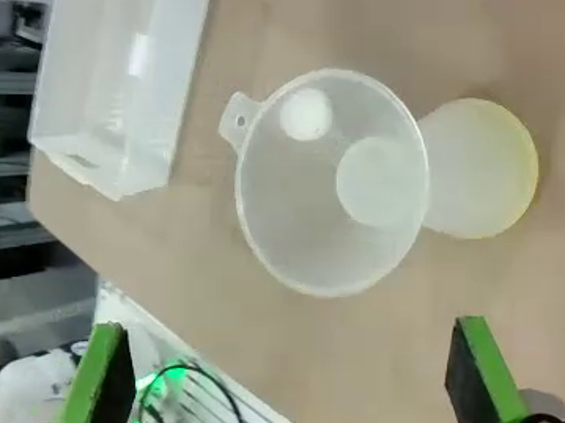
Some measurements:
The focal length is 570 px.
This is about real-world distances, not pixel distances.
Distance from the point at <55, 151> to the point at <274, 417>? 0.462 metres.
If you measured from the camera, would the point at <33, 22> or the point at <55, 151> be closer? The point at <55, 151>.
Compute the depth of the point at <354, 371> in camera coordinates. 0.508 metres.
